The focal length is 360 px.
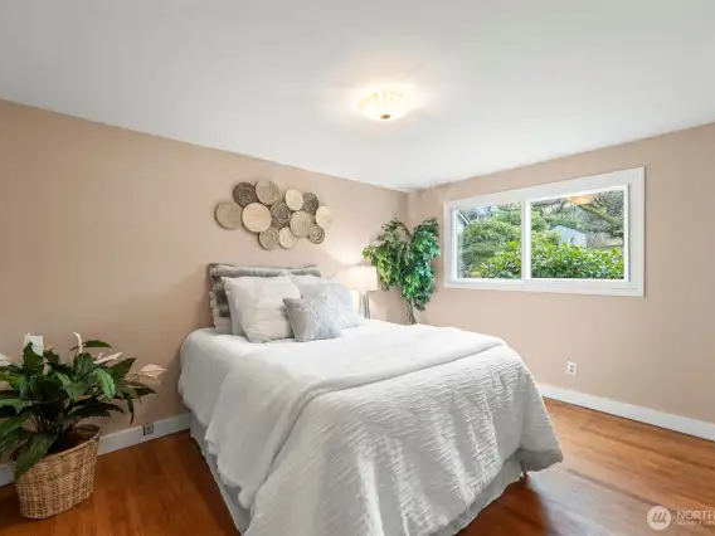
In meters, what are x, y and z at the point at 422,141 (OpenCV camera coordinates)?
(0.49, -0.96, 2.73)

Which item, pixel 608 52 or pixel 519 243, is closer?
pixel 608 52

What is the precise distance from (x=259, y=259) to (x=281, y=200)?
1.84 ft

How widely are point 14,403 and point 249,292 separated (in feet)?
4.12

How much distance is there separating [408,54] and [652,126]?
1.98m

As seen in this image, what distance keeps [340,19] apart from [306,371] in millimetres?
1434

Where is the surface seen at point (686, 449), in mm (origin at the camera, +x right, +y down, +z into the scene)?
(2101, 1161, 2281)

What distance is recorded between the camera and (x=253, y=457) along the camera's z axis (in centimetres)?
148

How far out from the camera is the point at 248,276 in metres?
2.81

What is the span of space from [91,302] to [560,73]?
2995mm

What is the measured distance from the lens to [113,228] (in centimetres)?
238

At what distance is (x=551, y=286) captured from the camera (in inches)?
126

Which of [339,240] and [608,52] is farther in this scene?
[339,240]

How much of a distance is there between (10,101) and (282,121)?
1505mm

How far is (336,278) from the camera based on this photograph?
347cm

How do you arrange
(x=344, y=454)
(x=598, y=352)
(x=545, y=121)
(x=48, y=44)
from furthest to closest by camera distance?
1. (x=598, y=352)
2. (x=545, y=121)
3. (x=48, y=44)
4. (x=344, y=454)

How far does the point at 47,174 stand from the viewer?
2155 mm

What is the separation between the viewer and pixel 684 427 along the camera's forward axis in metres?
2.50

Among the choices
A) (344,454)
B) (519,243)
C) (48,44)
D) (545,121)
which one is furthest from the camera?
(519,243)

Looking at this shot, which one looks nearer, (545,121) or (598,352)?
(545,121)

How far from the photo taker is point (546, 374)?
324cm

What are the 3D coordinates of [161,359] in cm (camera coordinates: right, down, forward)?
(-138, 64, 255)

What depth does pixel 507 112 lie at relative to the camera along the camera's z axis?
2228 millimetres
